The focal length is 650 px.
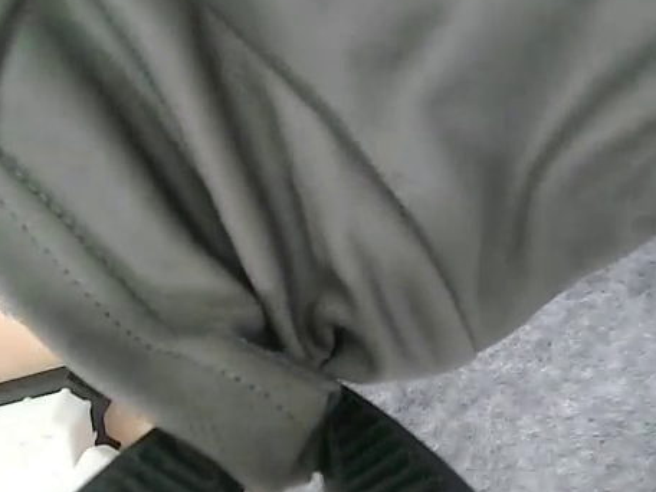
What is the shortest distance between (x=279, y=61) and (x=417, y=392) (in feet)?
0.338

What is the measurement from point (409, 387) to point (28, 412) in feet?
0.401

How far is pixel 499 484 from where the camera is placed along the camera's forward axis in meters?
0.202

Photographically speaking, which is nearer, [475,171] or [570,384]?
[475,171]

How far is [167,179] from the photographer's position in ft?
0.401

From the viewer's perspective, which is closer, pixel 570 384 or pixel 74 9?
pixel 74 9

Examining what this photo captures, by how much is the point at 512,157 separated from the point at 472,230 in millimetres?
17

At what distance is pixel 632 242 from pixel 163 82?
10.3 cm

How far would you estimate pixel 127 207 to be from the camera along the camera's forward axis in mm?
116

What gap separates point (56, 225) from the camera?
113 millimetres

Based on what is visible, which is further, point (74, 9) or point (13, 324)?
point (13, 324)

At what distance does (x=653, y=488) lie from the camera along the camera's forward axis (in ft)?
0.642

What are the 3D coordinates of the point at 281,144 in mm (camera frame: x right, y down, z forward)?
(-9, -20, 130)

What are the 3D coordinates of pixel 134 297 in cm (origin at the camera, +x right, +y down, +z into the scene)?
(-3.5, 0.9, 11.6)

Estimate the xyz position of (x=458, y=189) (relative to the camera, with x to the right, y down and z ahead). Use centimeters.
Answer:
(2.6, -1.1, 13.4)

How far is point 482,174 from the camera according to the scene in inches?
5.31

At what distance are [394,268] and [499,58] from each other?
45 mm

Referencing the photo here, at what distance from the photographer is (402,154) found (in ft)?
0.429

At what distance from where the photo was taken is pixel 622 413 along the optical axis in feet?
0.597

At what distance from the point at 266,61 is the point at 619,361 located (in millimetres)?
119

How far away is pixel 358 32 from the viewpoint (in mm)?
127
